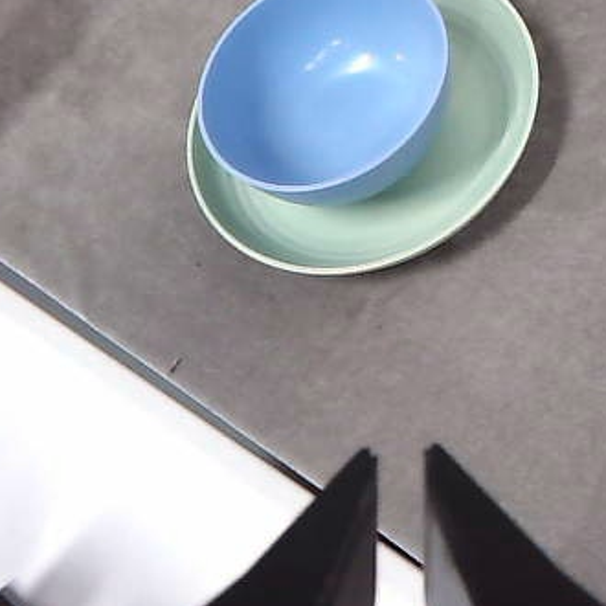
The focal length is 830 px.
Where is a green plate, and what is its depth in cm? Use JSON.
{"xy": [327, 241], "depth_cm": 43.9}
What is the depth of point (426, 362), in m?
0.402
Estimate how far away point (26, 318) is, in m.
0.480
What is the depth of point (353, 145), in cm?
45.5
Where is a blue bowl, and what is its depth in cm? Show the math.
Location: (327, 76)
Opposite edges: (201, 85), (443, 85)
Apparent span = 443 − 201 = 242 px
Real span ≈ 12.6 cm
Depth = focal length × real span ÷ apparent span = 830 × 12.6 ÷ 242 = 43.2 cm
